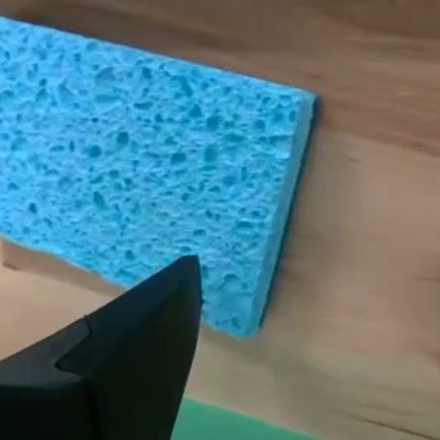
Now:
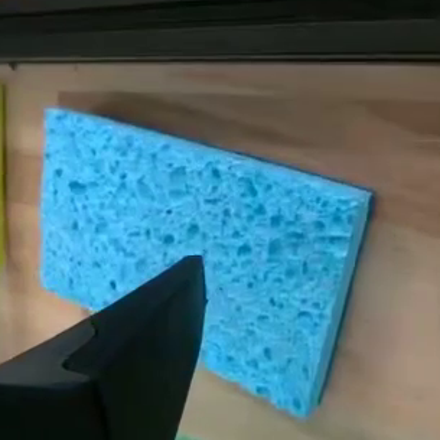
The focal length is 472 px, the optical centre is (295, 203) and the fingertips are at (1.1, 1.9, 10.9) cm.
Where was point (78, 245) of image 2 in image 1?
out of view
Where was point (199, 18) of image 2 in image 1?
out of view
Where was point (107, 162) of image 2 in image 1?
[24, 66]
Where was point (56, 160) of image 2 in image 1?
out of view
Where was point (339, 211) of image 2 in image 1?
[280, 107]
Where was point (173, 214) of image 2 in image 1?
[100, 122]
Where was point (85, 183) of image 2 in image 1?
out of view
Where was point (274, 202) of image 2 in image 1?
[211, 102]
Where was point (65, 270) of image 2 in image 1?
out of view
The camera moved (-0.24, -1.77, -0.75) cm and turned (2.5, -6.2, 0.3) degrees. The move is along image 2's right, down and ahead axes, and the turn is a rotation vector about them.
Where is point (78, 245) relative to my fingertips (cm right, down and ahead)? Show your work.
In image 1: out of view, so can't triangulate
Depth ~ 14.7 cm
Right of the camera = (x - centre x) * depth / focal length = (78 - 295) * 14.7 / 472 = -6.8 cm
Down from the camera = (y - centre y) * depth / focal length = (245 - 203) * 14.7 / 472 = 1.3 cm
Offset = (right, down, depth) - fingertips = (-6.8, 1.3, 14.7) - (1.1, 1.9, 10.9) = (-7.9, -0.6, 3.8) cm
Between the fingers? no
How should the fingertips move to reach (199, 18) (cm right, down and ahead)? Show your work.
In image 1: out of view, so can't triangulate
Depth ~ 12.1 cm
Right of the camera = (x - centre x) * depth / focal length = (199 - 295) * 12.1 / 472 = -2.5 cm
Down from the camera = (y - centre y) * depth / focal length = (18 - 203) * 12.1 / 472 = -4.7 cm
Offset = (right, down, depth) - fingertips = (-2.5, -4.7, 12.1) - (1.1, 1.9, 10.9) = (-3.6, -6.6, 1.2) cm
Between the fingers? no
